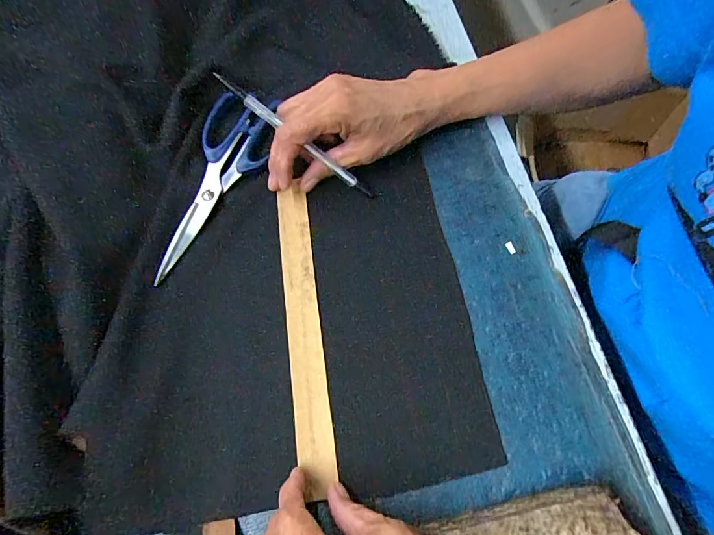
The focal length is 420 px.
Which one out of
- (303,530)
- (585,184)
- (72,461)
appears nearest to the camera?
(303,530)

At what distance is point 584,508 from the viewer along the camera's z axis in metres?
0.229

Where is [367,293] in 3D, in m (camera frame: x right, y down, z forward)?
(0.008, 0.020, 0.322)

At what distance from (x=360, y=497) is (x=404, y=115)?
0.267m

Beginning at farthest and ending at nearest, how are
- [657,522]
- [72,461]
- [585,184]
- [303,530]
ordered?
[585,184] > [72,461] > [657,522] > [303,530]

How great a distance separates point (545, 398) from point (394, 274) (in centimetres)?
13.5

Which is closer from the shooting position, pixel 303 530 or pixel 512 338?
pixel 303 530

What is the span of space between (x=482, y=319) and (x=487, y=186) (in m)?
0.110

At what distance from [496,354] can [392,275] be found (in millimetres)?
95

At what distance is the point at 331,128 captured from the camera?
0.302m

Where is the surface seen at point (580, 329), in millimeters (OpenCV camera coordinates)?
(156, 43, 289)

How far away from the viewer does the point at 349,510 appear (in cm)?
23.8

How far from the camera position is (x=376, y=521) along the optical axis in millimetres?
222

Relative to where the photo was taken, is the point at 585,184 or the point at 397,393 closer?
the point at 397,393

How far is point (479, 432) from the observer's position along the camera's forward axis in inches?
10.80

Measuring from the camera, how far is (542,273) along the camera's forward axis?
0.303 metres

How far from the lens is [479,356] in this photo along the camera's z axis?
0.293 meters

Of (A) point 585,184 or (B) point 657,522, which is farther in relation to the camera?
(A) point 585,184

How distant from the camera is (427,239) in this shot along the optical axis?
0.330 metres

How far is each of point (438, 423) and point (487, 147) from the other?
22.2cm

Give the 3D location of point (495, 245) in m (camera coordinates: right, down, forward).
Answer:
(0.107, -0.017, 0.319)

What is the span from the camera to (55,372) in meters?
0.296

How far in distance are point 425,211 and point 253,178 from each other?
0.484 feet
